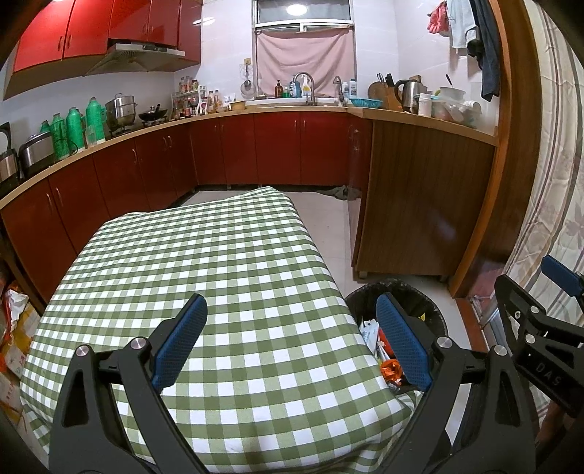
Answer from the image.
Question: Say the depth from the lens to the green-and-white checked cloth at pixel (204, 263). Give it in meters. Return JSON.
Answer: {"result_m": 0.315}

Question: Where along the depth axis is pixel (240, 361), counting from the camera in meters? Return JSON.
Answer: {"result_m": 0.188}

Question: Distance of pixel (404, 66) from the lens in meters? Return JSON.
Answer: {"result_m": 1.501}

